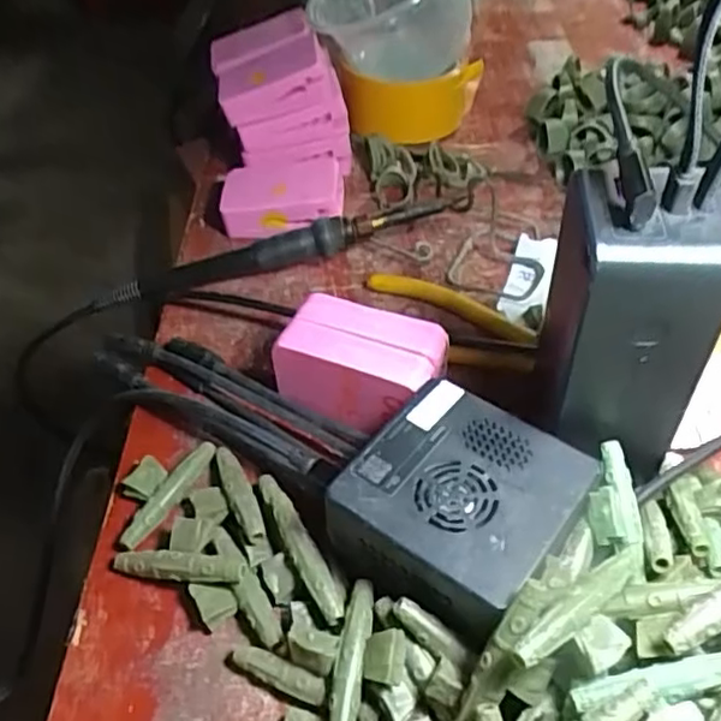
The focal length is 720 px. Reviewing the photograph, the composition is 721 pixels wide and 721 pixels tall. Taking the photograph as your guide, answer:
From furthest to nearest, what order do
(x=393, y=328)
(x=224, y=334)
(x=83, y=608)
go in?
(x=224, y=334) → (x=393, y=328) → (x=83, y=608)

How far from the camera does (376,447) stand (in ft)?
0.880

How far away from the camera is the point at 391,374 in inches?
11.75

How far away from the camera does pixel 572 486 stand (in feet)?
0.842

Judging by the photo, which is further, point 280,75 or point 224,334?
point 280,75

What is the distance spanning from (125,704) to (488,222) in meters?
0.322

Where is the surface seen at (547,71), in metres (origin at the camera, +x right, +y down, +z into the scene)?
(0.155, -0.239, 0.596)

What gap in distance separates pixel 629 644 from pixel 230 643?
14.2 cm

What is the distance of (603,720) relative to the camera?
0.198 m

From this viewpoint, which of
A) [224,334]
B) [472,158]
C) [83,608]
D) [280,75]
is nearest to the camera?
[83,608]

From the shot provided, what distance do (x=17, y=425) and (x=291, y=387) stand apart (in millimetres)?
1123

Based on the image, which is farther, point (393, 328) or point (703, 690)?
point (393, 328)

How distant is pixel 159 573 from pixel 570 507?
157mm

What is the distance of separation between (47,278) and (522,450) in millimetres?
1534

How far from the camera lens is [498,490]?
0.839ft

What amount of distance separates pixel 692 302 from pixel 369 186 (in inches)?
11.10

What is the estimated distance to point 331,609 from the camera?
0.847ft

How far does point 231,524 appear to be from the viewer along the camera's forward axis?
0.959 feet

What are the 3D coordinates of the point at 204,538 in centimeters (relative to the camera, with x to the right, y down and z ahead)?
(-6.2, 7.1, 28.7)

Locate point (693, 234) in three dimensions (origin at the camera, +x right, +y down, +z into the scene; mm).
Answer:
(104, -39, 225)

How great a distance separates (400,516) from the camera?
0.819 feet

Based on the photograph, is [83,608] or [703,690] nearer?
[703,690]

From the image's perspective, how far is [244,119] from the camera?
441 mm
